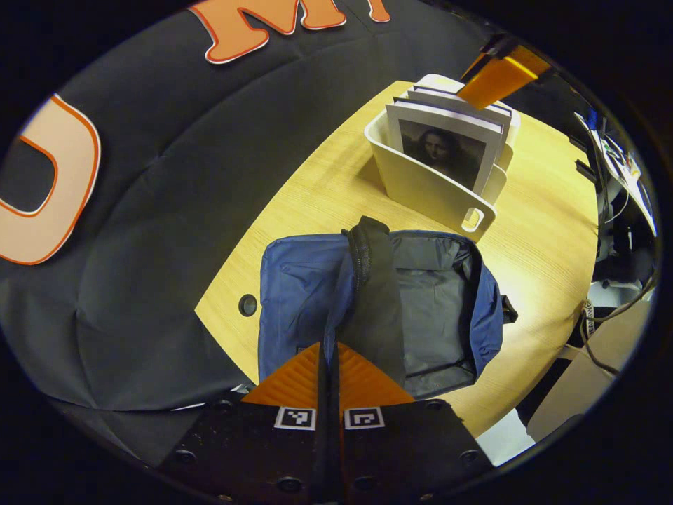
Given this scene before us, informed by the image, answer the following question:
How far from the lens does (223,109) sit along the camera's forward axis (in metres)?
0.258

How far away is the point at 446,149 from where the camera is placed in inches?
10.43

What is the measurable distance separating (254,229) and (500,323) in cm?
57.1

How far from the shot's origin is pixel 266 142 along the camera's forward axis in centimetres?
39.2

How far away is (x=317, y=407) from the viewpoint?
0.072 metres

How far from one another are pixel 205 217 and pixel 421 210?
42.5 cm

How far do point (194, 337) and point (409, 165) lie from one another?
25.52 inches

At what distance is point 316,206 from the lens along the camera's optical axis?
0.501 metres

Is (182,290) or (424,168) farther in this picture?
(182,290)

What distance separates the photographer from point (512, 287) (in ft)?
1.043

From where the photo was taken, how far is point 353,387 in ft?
0.297

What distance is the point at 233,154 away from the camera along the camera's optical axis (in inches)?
13.50

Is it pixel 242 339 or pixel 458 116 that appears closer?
pixel 458 116

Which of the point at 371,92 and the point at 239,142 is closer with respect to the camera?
the point at 239,142

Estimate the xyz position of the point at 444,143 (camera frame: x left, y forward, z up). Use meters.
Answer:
(-0.155, 0.256, 0.174)

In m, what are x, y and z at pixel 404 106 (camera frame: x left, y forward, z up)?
(-0.097, 0.233, 0.223)

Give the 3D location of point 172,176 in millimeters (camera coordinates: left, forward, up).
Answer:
(255, 264, 139)

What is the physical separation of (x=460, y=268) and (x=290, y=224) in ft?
1.226

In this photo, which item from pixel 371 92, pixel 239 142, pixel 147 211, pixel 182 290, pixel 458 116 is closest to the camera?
pixel 458 116

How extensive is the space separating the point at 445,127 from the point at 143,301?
0.612m

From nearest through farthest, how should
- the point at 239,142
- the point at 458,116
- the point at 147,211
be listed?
the point at 458,116 → the point at 147,211 → the point at 239,142

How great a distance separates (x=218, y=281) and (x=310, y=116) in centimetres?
52.2

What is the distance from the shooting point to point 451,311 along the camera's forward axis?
12.82 inches
